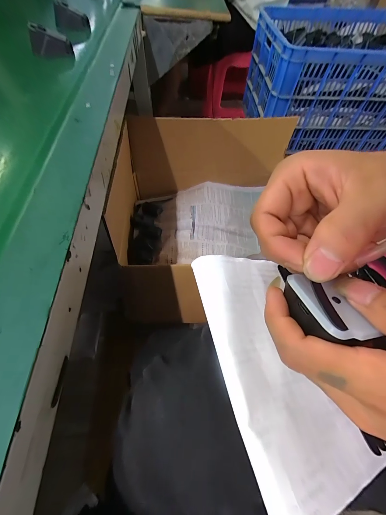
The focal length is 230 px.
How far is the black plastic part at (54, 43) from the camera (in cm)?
44.5
